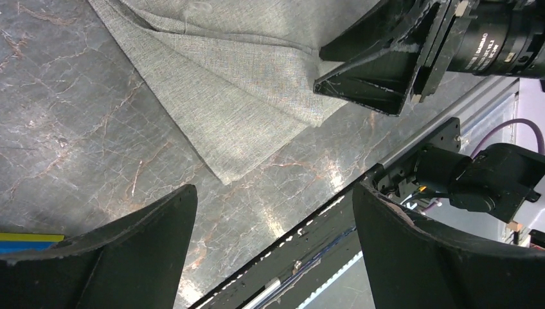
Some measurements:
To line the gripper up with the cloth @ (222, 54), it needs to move 46 mm left.
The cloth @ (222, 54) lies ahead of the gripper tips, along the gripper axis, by 146 mm.
